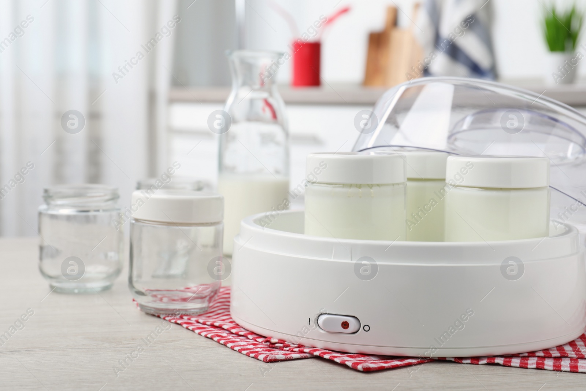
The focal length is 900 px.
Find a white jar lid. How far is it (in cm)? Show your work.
Position in the image: (498, 171)
Endpoints: (447, 170), (548, 172)
Size in the image = √((548 - 447)² + (172 - 170)²) = 101 px
Actual size ≈ 6.7 cm
Distance from the camera = focal length · actual size / size in the image = 900 · 6.7 / 101 = 59.7 cm
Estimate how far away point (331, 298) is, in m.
0.581
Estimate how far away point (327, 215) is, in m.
0.605
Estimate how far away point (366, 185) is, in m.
0.598
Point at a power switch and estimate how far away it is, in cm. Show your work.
Position in the image: (338, 323)
Endpoints: (318, 320), (360, 325)
Size in the image = √((360 - 318)² + (325 - 320)²) = 42 px
Actual size ≈ 2.7 cm
Distance from the camera = focal length · actual size / size in the image = 900 · 2.7 / 42 = 57.9 cm
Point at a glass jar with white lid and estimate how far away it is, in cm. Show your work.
Position in the image: (176, 250)
Endpoints: (173, 312), (180, 190)
Size in the image = √((180 - 173)² + (312 - 190)²) = 122 px
Actual size ≈ 9.0 cm
Distance from the camera = focal length · actual size / size in the image = 900 · 9.0 / 122 = 66.4 cm
